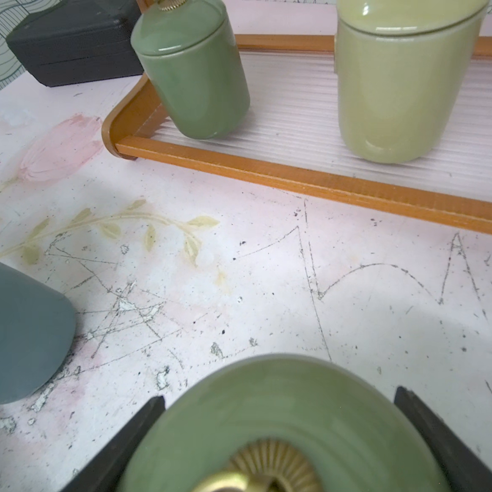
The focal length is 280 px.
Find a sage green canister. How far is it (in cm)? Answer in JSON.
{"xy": [182, 39], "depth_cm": 19.4}
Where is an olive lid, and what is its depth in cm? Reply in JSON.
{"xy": [374, 16], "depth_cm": 14.4}
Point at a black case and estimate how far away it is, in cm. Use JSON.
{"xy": [69, 43], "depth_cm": 35.3}
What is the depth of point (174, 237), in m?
0.23
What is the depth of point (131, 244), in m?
0.24
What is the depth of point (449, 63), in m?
0.15
